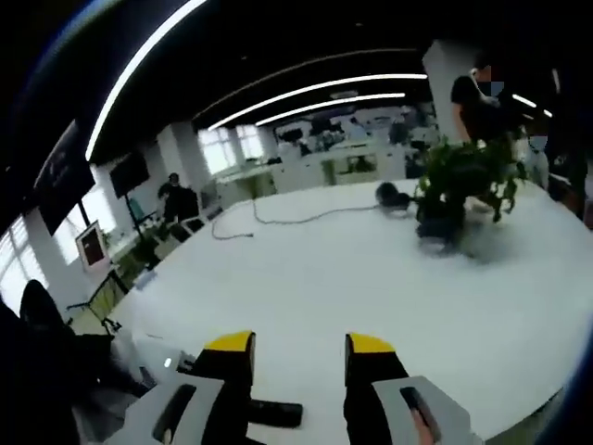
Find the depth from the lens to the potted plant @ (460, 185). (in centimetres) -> Approx. 34 cm
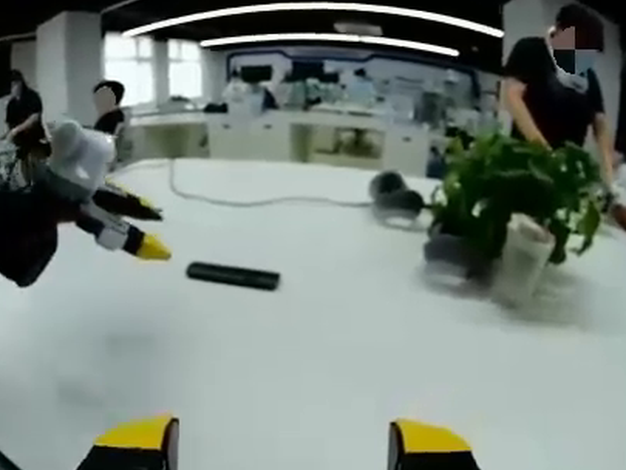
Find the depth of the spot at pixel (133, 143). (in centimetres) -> Approx. 276 cm
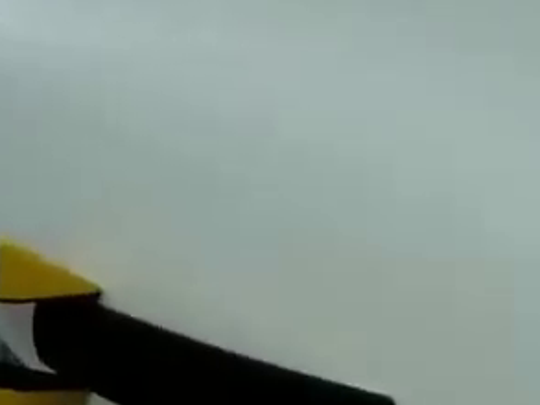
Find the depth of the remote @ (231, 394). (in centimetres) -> Approx. 11 cm
